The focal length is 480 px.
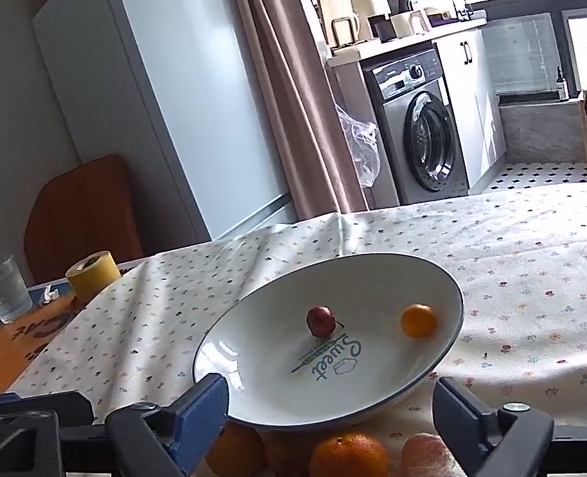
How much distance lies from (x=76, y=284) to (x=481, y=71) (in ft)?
8.056

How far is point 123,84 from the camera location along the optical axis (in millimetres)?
1131

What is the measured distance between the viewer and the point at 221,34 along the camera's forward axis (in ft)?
4.024

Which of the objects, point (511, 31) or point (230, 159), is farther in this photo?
point (511, 31)

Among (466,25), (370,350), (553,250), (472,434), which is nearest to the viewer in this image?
(472,434)

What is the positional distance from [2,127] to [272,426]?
4.635 feet

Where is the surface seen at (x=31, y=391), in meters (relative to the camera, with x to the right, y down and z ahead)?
(-0.302, 0.167, 0.467)

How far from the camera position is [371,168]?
65.75 inches

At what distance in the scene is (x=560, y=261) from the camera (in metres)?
0.371

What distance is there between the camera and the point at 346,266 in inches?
16.71

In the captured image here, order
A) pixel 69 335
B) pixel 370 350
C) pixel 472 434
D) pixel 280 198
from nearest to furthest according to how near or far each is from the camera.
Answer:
pixel 472 434 < pixel 370 350 < pixel 69 335 < pixel 280 198

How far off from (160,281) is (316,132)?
87.6 centimetres

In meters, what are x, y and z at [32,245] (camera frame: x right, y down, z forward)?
(-0.802, 0.012, 1.316)

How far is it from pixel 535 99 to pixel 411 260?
2.661 m

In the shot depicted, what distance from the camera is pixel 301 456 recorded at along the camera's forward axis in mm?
259

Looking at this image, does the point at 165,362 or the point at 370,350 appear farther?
the point at 165,362

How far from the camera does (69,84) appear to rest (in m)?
1.295

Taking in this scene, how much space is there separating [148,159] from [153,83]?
0.210 meters

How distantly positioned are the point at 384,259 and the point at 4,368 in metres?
0.531

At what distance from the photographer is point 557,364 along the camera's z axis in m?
0.265

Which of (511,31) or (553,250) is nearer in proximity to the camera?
(553,250)

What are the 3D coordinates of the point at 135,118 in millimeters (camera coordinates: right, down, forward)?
(-408, -310, 1161)

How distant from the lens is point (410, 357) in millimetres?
323
